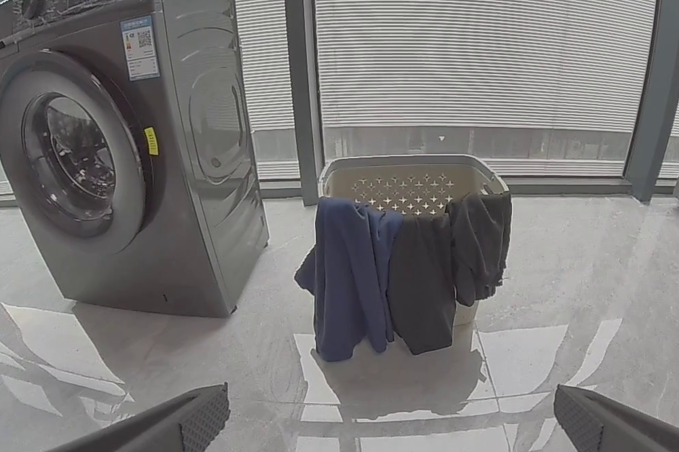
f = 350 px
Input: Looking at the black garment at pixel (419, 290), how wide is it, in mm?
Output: 128 mm
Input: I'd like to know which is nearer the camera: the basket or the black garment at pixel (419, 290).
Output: The black garment
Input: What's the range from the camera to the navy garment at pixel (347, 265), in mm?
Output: 655 mm
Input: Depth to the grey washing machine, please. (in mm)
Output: 534 mm
